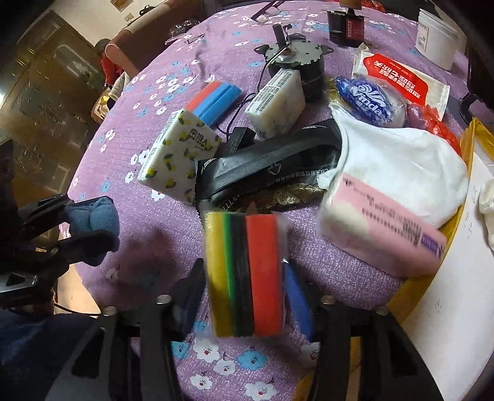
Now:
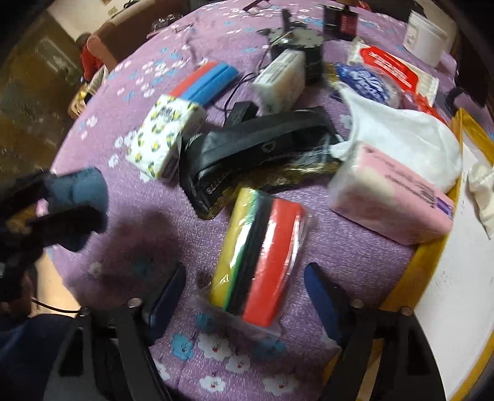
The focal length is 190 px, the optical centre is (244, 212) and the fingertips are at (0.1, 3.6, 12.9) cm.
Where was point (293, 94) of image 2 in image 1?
[289, 117]
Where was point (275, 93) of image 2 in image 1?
[265, 121]
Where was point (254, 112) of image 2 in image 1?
[250, 137]
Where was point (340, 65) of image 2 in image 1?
[340, 80]
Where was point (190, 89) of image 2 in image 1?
[197, 110]
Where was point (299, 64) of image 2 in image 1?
[292, 86]
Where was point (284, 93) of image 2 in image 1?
[277, 119]
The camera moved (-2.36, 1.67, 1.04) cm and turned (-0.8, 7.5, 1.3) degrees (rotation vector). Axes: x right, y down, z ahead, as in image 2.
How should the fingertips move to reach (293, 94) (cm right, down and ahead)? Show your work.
In image 1: (289, 117)
Lens distortion: too large to triangulate
Depth ≈ 13.3 cm
Right of the camera ≈ 4.1 cm
Down from the camera ≈ -10.0 cm
Offset = (right, down, depth) − fingertips = (4.1, -10.0, 13.3) − (0.1, 3.6, 12.9) = (4.0, -13.6, 0.4) cm
Between the fingers? no
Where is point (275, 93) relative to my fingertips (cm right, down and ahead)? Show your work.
In image 1: (265, 121)
Lens distortion: too large to triangulate
Depth ≈ 11.1 cm
Right of the camera ≈ 2.2 cm
Down from the camera ≈ -8.3 cm
Offset = (right, down, depth) − fingertips = (2.2, -8.3, 11.1) − (0.1, 3.6, 12.9) = (2.1, -11.9, -1.8) cm
Between the fingers? no
